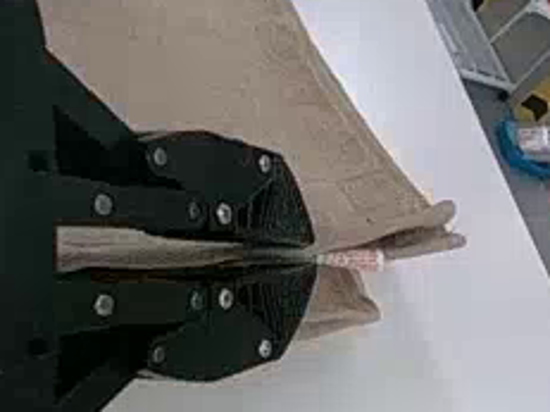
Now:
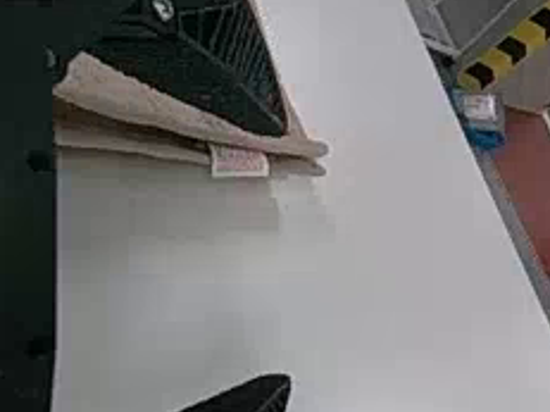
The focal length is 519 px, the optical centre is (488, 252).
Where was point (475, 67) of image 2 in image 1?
[529, 100]
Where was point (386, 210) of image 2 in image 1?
[422, 267]
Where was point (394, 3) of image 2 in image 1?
[436, 55]
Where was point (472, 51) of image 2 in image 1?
[526, 84]
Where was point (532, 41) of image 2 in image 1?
out of view
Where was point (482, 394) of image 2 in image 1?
out of view
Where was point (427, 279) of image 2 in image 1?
[463, 337]
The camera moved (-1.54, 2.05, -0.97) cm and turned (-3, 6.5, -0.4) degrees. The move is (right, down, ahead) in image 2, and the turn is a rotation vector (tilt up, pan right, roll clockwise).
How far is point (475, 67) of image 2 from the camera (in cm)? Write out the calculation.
In image 1: (529, 100)
Lens distortion: small
Corrected for the turn = (529, 100) rotated by (3, -6.5, 0.4) degrees = (471, 71)
Shift in x = 471 − 475 = -4 px, too small to triangulate
Depth ≈ 237.5 cm
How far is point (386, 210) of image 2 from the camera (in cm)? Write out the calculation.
In image 1: (422, 267)
Lens distortion: small
Corrected for the turn = (422, 267) rotated by (3, -6.5, 0.4) degrees = (361, 239)
Shift in y = 239 − 210 = 29 px
Pixels from centre = 239 − 252 = -13 px
Depth = (focal length × move down − pixels from centre × move ahead) ÷ shift = (519 × 2.05 − (-13) × (-0.97)) ÷ 29 = (1063.95 − 12.61) ÷ 29 = 1051.34 ÷ 29 = 36.3 cm
